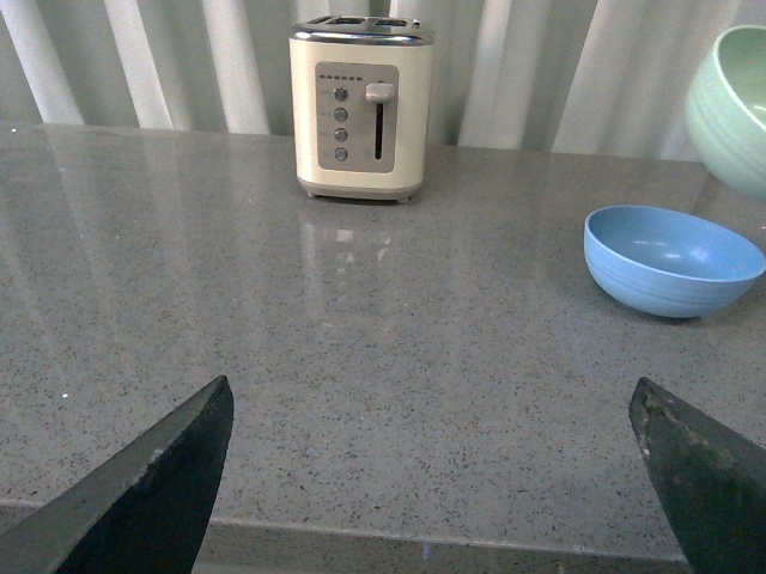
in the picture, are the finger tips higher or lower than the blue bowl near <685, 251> Lower.
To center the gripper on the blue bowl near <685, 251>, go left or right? Right.
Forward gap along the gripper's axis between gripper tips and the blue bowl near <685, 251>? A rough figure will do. 12in.
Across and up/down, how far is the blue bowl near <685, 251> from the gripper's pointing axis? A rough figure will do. 10in right, 4in down.
